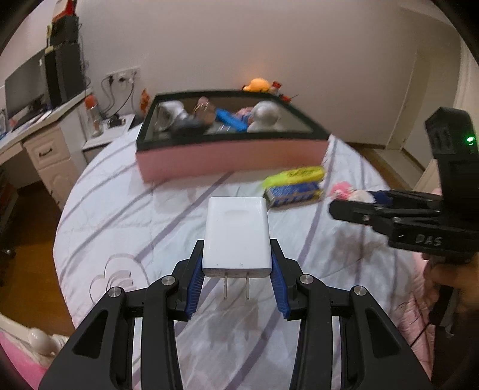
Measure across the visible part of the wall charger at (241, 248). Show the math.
Real span ~ 3.8 cm
Opposite edges: (203, 248), (270, 248)
Apparent span = 270 - 203 = 67 px
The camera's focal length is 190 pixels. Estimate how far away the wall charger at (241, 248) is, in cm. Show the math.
Depth = focal length * real span / apparent span = 190 * 3.8 / 67 = 10.8 cm
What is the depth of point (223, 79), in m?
1.147
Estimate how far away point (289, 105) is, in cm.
32.4
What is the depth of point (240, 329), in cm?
11.9
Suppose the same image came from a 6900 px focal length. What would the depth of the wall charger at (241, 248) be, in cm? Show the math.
Depth = focal length * real span / apparent span = 6900 * 3.8 / 67 = 391.3 cm
